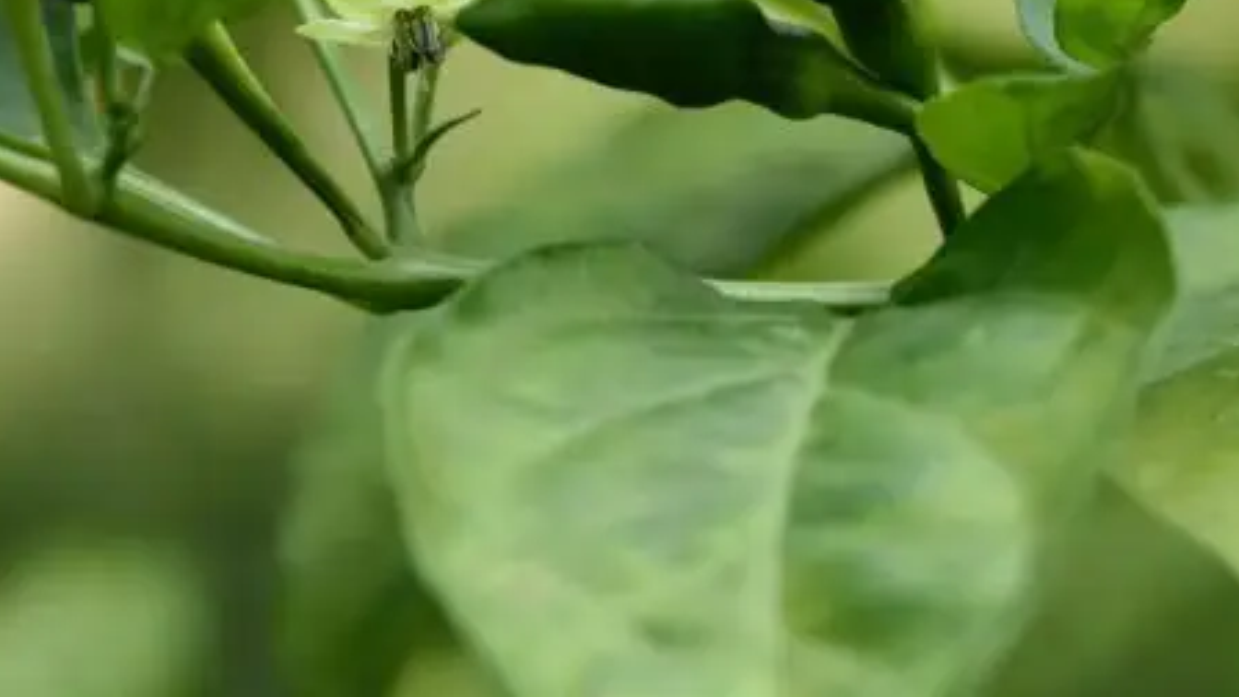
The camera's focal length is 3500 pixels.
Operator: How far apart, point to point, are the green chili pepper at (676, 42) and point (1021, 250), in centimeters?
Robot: 4.0 cm
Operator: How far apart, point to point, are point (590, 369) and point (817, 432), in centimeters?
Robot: 2.0 cm
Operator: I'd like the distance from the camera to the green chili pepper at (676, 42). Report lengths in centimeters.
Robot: 32.2 cm
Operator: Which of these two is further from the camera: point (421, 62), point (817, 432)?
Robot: point (421, 62)
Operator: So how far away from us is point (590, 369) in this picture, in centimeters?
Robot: 28.8 cm
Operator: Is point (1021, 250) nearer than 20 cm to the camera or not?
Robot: no
